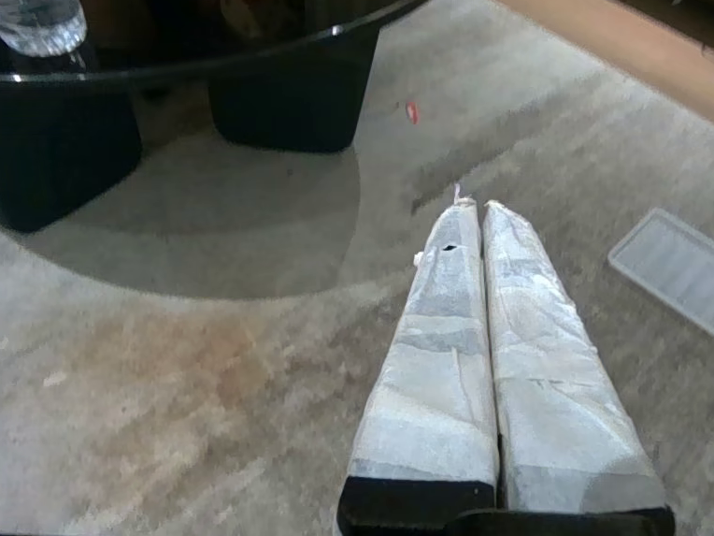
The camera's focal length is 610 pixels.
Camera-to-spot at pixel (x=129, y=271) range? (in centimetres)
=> 93.3 centimeters.
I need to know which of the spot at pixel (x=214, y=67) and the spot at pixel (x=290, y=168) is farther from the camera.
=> The spot at pixel (x=290, y=168).
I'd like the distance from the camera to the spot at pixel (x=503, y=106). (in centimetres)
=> 124.2 centimeters.
